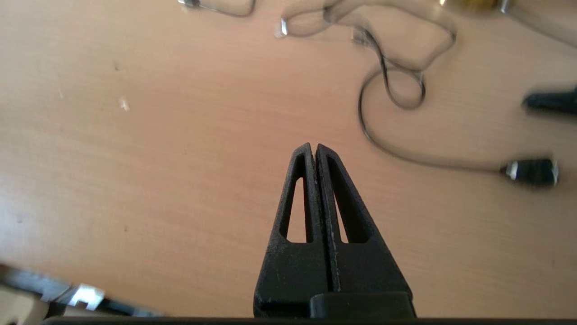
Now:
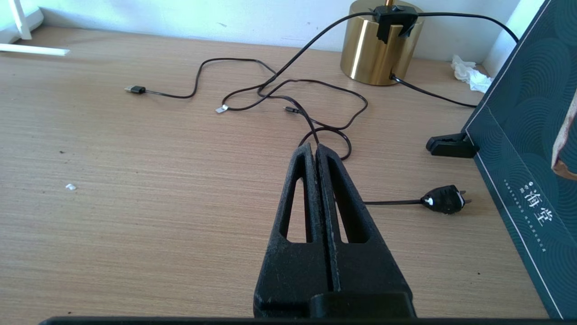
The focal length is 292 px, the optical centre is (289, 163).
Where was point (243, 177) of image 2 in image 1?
[298, 117]
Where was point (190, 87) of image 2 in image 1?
[247, 3]
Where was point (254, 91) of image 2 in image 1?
[319, 14]
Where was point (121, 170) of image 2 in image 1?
[173, 95]
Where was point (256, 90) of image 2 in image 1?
[321, 13]
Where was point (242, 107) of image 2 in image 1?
[304, 33]
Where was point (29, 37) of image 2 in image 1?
out of view
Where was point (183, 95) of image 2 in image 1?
[240, 13]
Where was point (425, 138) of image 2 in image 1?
[522, 92]
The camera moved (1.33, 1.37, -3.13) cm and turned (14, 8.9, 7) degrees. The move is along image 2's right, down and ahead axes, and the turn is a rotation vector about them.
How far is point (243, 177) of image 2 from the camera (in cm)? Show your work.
In image 1: (298, 117)
Lens distortion: small
With the camera's turn undone = (298, 117) rotated by (-14, -8.9, -7) degrees = (251, 191)
Disparity in y = 191 − 177 = 14 px
Pixels from centre = 191 − 163 = 28 px
Depth = (focal length × move down − pixels from centre × move ahead) ÷ disparity = (292 × 1.37 − 28 × (-3.13)) ÷ 14 = (400.04 − (-87.64)) ÷ 14 = 487.68 ÷ 14 = 34.8 cm
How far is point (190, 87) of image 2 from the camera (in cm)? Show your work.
In image 1: (247, 3)
Lens distortion: small
With the camera's turn undone = (247, 3) rotated by (-14, -8.9, -7) degrees = (191, 91)
Disparity in y = 91 − 87 = 4 px, too small to triangulate
Depth by eye ≈ 47.0 cm
